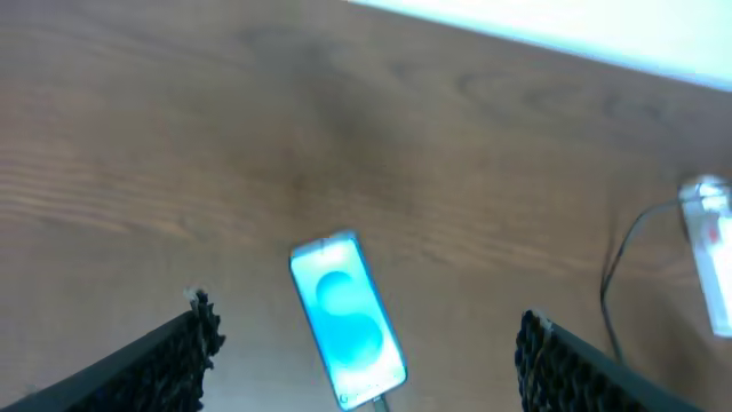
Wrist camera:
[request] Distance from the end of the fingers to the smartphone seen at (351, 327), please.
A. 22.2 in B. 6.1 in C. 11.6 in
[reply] C. 11.6 in
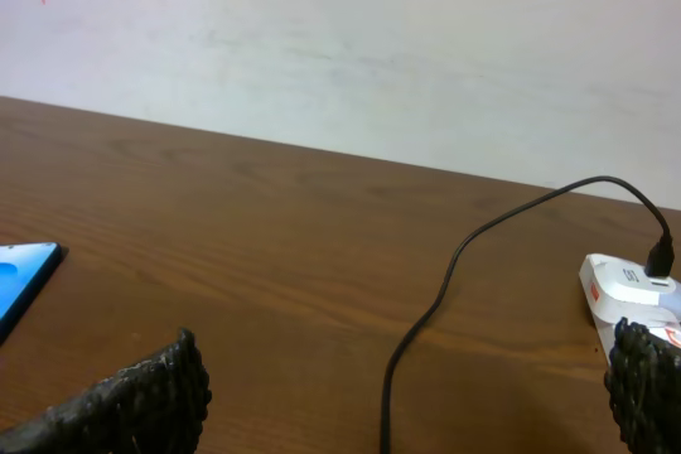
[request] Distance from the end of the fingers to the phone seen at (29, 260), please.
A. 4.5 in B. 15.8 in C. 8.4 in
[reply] B. 15.8 in
